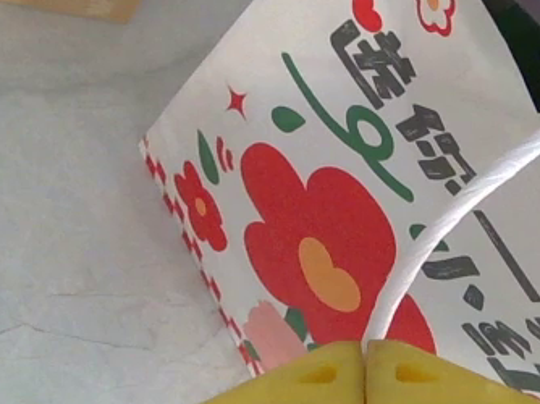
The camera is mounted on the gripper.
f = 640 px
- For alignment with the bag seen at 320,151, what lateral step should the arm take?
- 0.5 inches to the left
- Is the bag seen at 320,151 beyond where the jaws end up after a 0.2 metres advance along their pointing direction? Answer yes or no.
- no
